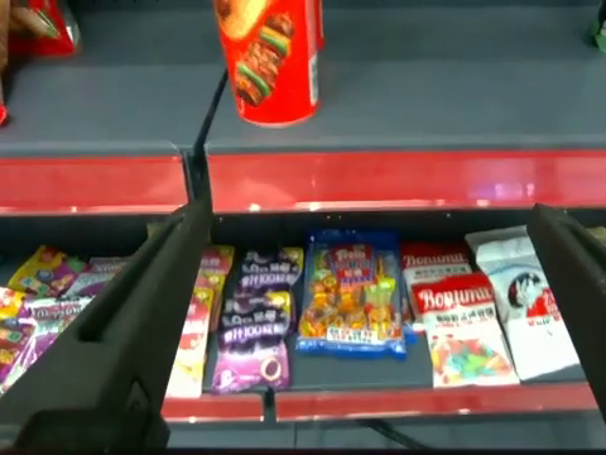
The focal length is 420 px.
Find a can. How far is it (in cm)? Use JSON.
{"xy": [267, 27], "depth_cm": 25.7}
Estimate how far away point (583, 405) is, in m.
0.621
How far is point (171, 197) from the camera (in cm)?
29.4
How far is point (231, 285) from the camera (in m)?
0.690
